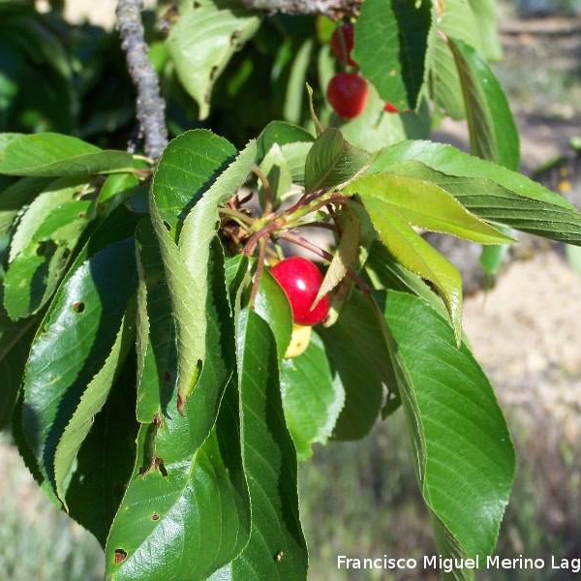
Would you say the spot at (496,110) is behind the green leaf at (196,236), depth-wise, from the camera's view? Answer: yes
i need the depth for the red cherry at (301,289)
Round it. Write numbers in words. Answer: thirty-one centimetres
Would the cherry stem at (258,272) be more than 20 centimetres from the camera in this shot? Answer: yes
